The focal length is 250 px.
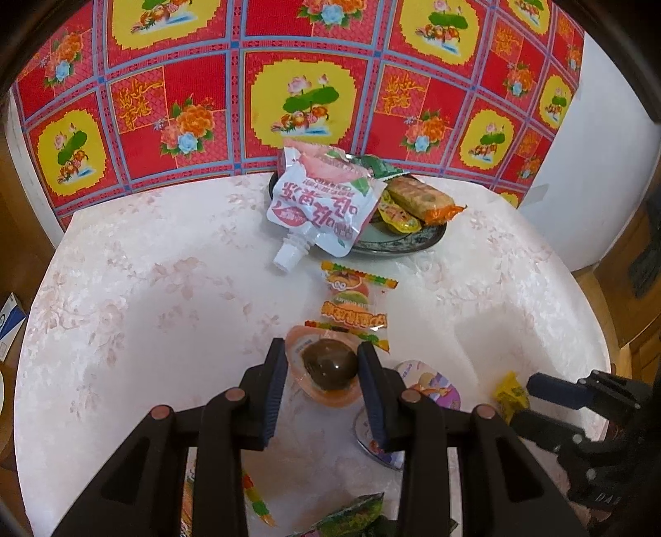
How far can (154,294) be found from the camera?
0.509 ft

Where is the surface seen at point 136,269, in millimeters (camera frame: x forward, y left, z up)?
(166, 149, 9)

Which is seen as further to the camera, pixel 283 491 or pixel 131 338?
pixel 131 338

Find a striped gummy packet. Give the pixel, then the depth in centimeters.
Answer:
(355,306), 14.4 centimeters

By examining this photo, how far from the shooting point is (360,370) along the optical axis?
0.11m

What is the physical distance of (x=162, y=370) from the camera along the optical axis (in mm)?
125

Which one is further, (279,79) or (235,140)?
(235,140)

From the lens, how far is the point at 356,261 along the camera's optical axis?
0.645 ft

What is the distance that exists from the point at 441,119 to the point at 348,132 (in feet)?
0.44

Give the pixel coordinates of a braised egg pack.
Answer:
[326, 368]

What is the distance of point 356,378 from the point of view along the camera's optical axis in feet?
0.38

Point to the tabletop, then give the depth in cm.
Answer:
(144,310), 14.6 cm

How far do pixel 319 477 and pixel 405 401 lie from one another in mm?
73

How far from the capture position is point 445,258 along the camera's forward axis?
213 millimetres

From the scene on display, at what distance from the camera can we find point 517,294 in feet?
0.64

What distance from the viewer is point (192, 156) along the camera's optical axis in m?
0.24

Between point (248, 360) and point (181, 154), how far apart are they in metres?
0.24

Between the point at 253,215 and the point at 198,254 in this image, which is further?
the point at 253,215

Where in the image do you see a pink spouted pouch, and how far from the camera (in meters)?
(322, 207), 0.165 meters

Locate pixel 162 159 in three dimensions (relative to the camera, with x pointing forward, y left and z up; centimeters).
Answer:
(22.4, 18.1, 14.0)

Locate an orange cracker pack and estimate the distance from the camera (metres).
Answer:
[421,198], 0.210 metres

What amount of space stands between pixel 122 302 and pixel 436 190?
0.962 feet
